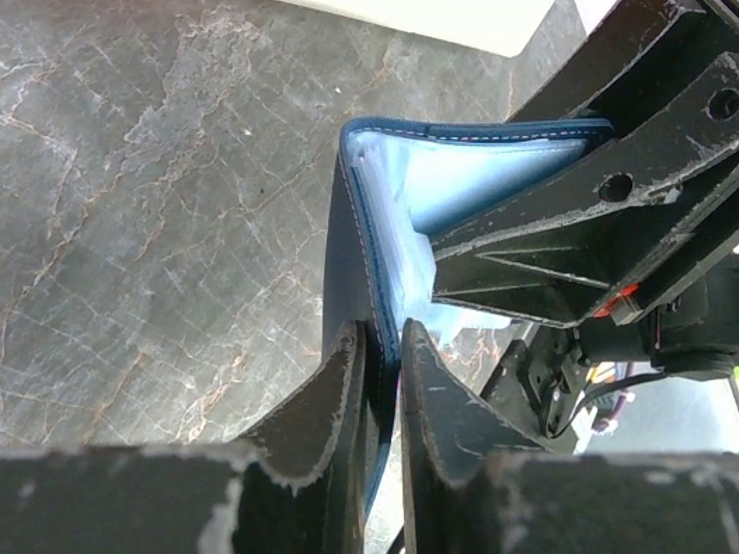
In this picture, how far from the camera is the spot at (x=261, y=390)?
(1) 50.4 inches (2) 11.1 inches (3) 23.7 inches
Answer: (2)
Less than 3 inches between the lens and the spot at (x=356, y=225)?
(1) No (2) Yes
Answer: (1)
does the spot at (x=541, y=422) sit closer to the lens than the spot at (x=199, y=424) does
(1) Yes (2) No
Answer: (2)
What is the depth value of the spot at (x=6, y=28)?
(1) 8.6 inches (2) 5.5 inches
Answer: (1)
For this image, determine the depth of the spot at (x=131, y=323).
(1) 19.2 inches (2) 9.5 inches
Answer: (2)
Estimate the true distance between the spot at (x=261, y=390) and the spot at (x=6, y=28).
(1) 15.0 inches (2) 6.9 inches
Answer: (2)
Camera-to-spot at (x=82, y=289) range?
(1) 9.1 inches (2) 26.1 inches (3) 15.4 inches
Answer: (1)
